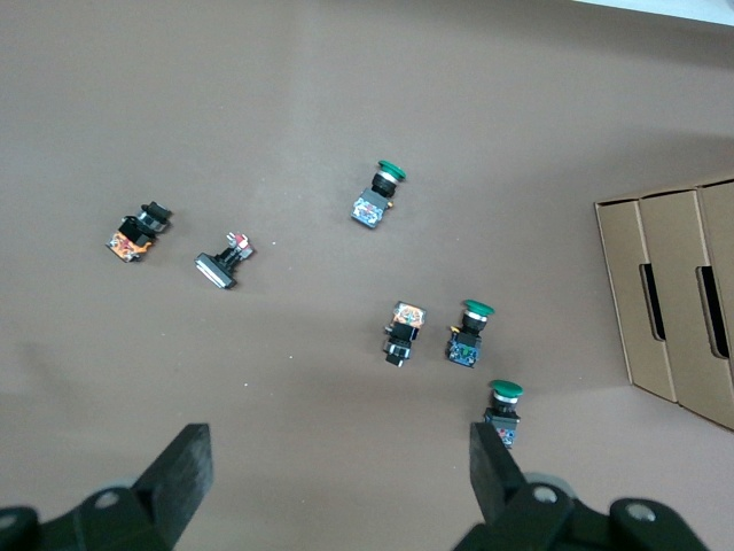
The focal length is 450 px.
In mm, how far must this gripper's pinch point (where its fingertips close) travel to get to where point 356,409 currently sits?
417

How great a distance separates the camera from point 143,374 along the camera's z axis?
55.8 cm

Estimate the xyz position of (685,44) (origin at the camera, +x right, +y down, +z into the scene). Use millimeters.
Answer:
(394, -291, 550)

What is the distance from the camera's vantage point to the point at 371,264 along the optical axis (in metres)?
0.556

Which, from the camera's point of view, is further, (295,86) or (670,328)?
(295,86)

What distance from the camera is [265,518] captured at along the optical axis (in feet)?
1.877

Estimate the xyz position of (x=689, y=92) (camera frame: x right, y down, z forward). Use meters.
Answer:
(0.403, -0.233, 0.553)

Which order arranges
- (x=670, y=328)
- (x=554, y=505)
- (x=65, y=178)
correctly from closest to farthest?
1. (x=554, y=505)
2. (x=670, y=328)
3. (x=65, y=178)

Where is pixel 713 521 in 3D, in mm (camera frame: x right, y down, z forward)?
(456, 324, 586)

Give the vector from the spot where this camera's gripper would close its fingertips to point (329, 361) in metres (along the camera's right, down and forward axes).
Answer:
(-0.040, 0.046, 0.398)

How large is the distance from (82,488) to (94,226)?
33.6cm

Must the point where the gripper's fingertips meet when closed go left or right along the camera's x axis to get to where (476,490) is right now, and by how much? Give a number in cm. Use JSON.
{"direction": "right", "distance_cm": 4.5}

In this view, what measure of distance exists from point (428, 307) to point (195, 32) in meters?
0.442

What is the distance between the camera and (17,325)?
1.806 ft

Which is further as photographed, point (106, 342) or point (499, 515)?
point (106, 342)

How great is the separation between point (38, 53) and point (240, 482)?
1.921 ft

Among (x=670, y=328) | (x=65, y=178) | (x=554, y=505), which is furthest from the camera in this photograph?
(x=65, y=178)

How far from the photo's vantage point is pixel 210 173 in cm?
54.5

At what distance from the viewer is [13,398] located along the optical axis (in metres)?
0.556

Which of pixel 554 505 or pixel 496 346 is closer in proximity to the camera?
pixel 554 505

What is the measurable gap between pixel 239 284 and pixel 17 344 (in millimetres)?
289

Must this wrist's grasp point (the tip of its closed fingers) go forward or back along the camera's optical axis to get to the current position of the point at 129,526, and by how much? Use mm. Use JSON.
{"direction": "back", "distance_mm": 68}

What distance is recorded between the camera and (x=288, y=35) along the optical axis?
1.767 ft

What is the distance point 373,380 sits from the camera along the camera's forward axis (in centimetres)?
56.5

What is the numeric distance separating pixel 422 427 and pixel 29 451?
50.3cm

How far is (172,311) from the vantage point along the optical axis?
1.818 feet

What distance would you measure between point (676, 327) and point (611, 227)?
5.46 inches
